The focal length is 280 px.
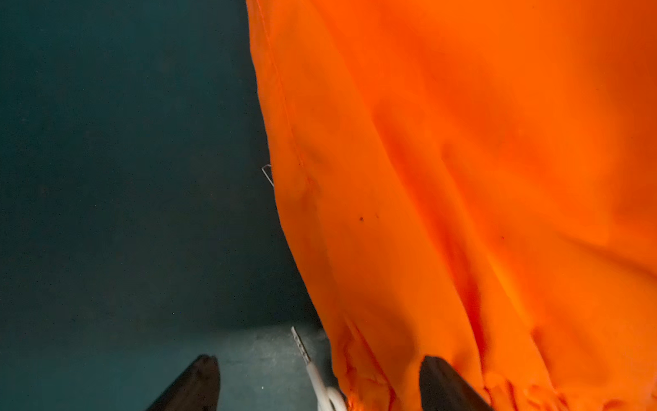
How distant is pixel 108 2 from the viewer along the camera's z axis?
14.5 cm

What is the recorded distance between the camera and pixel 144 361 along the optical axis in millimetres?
141

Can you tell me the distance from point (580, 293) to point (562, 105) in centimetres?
8.1

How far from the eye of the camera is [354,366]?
4.94 inches

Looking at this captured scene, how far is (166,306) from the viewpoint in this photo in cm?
14.2

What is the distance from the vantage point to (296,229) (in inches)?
5.28

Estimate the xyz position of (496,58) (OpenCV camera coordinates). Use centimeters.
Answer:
(7.5, -6.1, 13.0)

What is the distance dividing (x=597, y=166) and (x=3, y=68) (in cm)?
29.4

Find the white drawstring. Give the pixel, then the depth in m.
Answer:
(333, 409), 0.133 m

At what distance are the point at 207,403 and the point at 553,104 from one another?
18.0cm

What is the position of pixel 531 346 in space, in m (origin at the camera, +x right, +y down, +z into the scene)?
(0.091, 0.060, 0.127)

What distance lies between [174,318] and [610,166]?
0.726 ft

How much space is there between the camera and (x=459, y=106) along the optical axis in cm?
13.1

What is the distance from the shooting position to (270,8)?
12.9 centimetres

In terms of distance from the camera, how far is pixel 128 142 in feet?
0.471
